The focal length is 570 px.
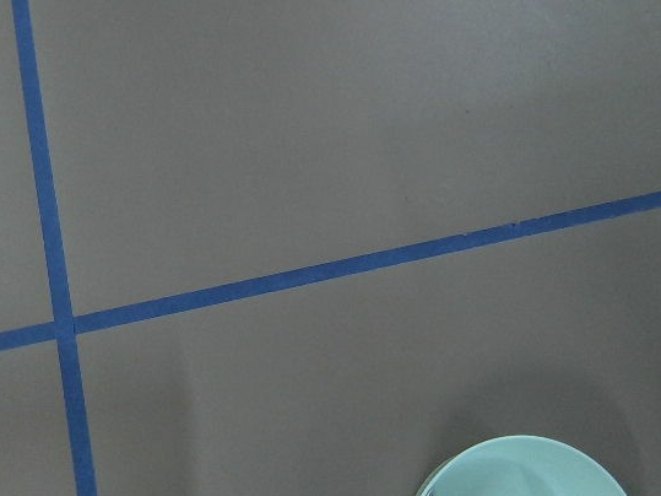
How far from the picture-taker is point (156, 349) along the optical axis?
31.0cm

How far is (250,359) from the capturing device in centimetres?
31.3

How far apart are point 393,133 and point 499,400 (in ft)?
0.55

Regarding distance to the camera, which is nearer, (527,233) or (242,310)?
(242,310)

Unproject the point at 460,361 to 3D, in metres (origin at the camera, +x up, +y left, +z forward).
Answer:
(-0.064, -0.074, 0.323)

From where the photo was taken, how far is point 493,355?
32.5cm

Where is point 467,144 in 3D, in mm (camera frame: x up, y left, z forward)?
(64, -85, 354)

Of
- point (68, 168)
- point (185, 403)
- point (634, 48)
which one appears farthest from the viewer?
point (634, 48)

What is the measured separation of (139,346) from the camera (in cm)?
31.0

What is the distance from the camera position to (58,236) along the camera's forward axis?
1.049ft

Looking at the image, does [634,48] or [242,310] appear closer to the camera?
[242,310]

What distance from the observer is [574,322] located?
33.4 centimetres

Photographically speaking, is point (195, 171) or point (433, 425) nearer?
point (433, 425)

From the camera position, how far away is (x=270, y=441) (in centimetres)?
30.5

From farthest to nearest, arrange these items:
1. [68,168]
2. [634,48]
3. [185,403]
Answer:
[634,48] → [68,168] → [185,403]

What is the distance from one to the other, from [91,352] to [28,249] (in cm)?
6.8

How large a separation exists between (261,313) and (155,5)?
20.5 cm

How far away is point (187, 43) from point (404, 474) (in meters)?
0.28

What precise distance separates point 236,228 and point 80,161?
99mm

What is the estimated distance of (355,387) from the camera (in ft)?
1.03

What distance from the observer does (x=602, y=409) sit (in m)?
0.32

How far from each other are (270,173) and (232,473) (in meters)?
0.17

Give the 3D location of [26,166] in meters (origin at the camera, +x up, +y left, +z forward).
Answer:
(0.047, 0.175, 0.327)
